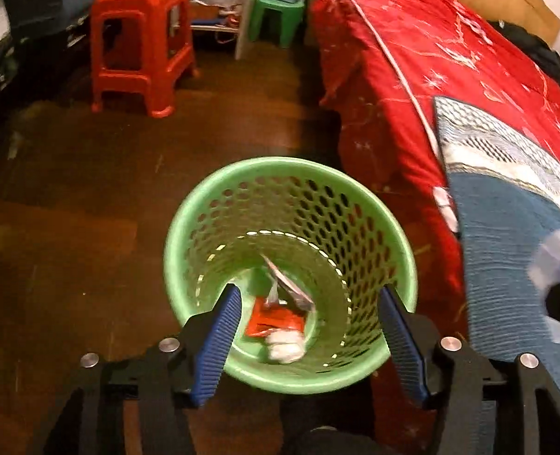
Say the depth of the green basket at pixel <215, 198>. 32.2 cm
Report the depth difference of the point at <136, 142> with respect to the point at <222, 227>. 46.4 cm
Distance between the green basket at pixel <215, 198> and the point at <136, 142> please 70.7 cm
From the point at <132, 172>, how far is the point at <469, 132>? 85.4 cm
